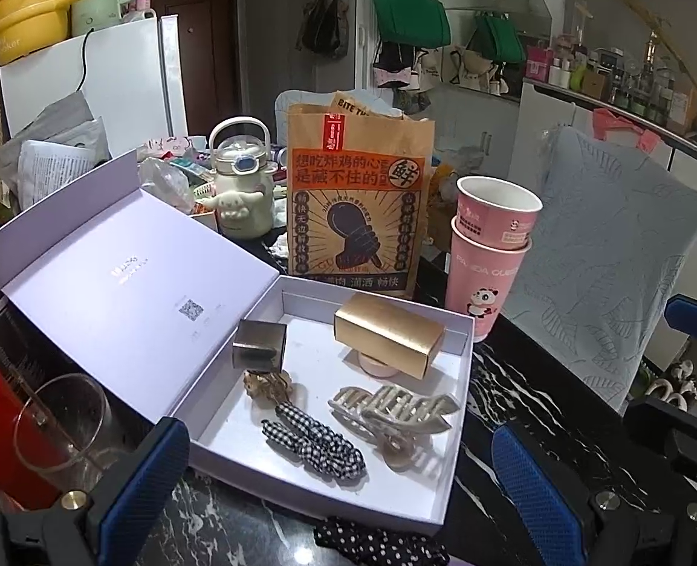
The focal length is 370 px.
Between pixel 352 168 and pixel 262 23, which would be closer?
pixel 352 168

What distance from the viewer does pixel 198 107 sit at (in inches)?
130.60

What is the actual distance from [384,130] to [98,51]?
867mm

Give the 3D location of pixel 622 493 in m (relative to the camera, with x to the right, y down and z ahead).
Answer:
(0.275, 0.198, 0.246)

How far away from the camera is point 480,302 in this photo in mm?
377

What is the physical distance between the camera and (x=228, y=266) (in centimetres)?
39.0

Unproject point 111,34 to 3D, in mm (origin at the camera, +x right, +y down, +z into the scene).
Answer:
(-595, -660, 649)

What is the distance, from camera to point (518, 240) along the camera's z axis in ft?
1.082

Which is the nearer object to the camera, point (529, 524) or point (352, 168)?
point (529, 524)

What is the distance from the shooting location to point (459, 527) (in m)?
0.243

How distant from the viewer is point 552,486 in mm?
70

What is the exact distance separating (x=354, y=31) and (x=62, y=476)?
2154 millimetres

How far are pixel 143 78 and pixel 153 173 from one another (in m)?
0.569

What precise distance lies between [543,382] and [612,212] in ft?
1.985

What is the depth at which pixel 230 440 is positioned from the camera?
30.3 cm

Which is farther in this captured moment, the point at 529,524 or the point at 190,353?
the point at 190,353

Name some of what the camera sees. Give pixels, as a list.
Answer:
- lilac box (399, 503)

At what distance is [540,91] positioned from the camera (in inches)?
55.29
